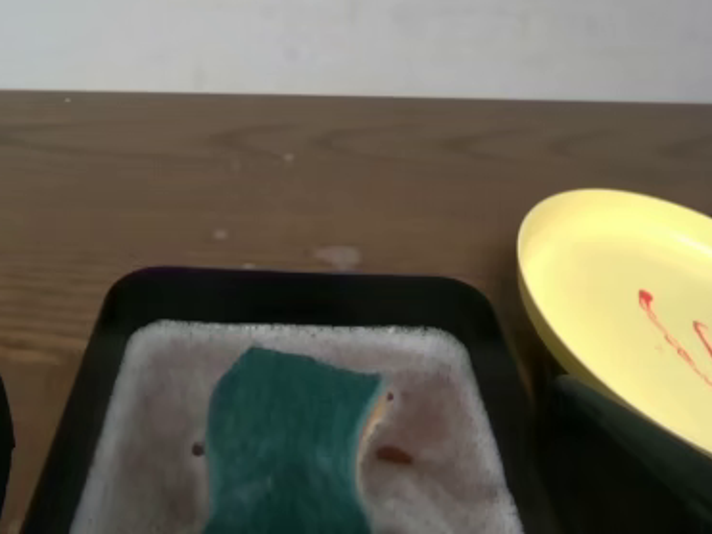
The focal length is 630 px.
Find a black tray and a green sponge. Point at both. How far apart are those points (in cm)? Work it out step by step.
Black tray: pixel (166, 292), depth ~ 32.4 cm
Green sponge: pixel (294, 406), depth ~ 25.8 cm
Difference in the image plane ~ 7.4 cm
Depth difference = 32.4 - 25.8 = 6.6 cm
Straight-line distance = sqrt(difference in the image plane**2 + depth difference**2) = sqrt(7.4**2 + 6.6**2) = 9.9 cm
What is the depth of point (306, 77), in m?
0.602
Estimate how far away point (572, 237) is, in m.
0.365
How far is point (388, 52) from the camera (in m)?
0.587
